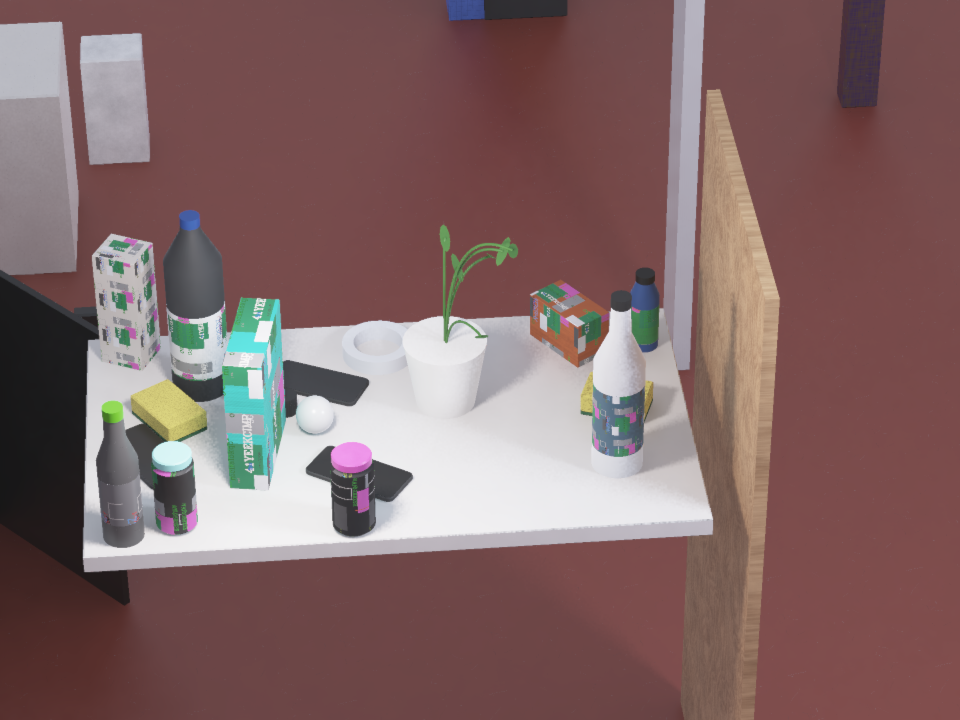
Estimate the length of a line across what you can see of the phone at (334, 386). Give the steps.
Real span ≈ 12.8 cm
Edge pixels: (284, 375), (362, 393)
Span in pixels = √((362 - 284)² + (393 - 375)²) = 80 px
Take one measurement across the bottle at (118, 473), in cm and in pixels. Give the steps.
Real span ≈ 5.8 cm
Edge pixels: (97, 476), (138, 472)
Span in pixels = √((138 - 97)² + (476 - 472)²) = 41 px
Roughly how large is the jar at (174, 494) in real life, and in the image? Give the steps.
Real span ≈ 13.9 cm
Edge pixels: (170, 441), (178, 534)
Span in pixels = √((178 - 170)² + (534 - 441)²) = 93 px
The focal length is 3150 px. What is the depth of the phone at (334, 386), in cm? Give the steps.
Depth = focal length · real span / span in pixels = 3150 · 12.8 / 80 = 504.0 cm
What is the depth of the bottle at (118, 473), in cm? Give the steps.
Depth = focal length · real span / span in pixels = 3150 · 5.8 / 41 = 445.6 cm
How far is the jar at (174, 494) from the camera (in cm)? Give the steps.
Depth = focal length · real span / span in pixels = 3150 · 13.9 / 93 = 470.8 cm
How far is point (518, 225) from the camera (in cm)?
671.9
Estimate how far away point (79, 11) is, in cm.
746.7
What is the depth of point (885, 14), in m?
7.43
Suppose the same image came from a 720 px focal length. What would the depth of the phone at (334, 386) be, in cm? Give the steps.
Depth = focal length · real span / span in pixels = 720 · 12.8 / 80 = 115.2 cm
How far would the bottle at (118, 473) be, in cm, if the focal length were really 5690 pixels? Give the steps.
Depth = focal length · real span / span in pixels = 5690 · 5.8 / 41 = 804.9 cm
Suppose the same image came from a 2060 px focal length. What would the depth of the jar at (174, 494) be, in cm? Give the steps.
Depth = focal length · real span / span in pixels = 2060 · 13.9 / 93 = 307.9 cm
